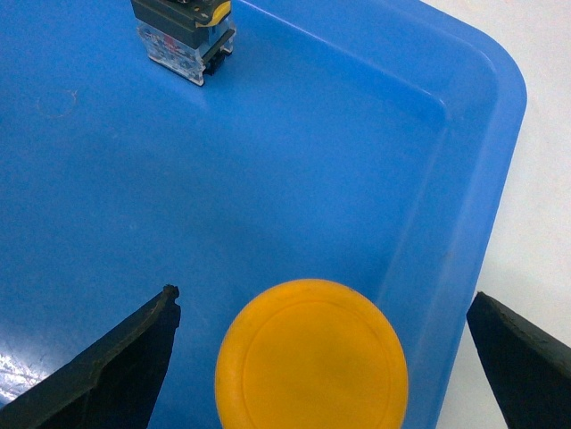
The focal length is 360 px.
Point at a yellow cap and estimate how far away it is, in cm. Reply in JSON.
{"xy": [312, 357], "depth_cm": 7.1}
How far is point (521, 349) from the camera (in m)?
0.08
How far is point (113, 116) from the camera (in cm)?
16.3
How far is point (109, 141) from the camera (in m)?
0.16
